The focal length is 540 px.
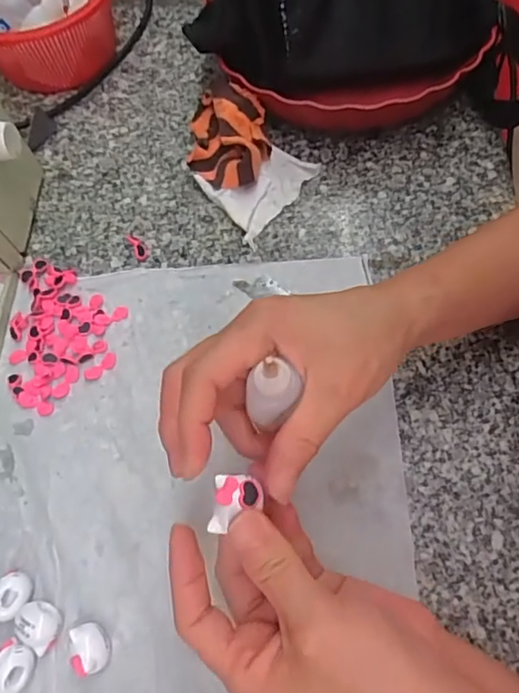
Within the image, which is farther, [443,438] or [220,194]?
[220,194]

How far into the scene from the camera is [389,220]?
42.6 centimetres

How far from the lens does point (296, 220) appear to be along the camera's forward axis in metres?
0.435

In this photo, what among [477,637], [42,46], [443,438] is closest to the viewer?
[477,637]

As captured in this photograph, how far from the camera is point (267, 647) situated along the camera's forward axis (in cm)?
22.0

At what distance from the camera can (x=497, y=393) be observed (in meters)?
0.356

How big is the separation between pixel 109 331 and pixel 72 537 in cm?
14.3

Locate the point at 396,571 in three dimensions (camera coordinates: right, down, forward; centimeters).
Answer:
(8.3, 13.6, 31.7)

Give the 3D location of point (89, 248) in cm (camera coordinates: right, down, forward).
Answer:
(-13.3, -7.7, 44.2)

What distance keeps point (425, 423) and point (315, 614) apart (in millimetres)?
184

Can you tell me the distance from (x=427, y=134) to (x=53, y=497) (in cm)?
40.6

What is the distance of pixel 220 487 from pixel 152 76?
1.415 feet

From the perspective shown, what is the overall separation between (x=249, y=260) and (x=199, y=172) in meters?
0.090

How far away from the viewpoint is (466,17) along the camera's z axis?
0.446 m

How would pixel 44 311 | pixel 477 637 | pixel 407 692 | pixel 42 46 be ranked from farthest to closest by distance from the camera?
pixel 42 46 → pixel 44 311 → pixel 477 637 → pixel 407 692

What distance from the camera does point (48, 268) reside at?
1.405 feet

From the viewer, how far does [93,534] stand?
34.3 centimetres

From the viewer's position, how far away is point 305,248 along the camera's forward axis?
1.386 feet

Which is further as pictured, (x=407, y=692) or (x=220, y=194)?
(x=220, y=194)

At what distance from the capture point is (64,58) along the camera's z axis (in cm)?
47.7

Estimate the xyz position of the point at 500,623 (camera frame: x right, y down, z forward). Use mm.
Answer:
(140, 161, 298)

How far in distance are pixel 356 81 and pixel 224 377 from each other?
0.355 m

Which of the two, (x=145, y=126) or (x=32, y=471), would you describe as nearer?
(x=32, y=471)
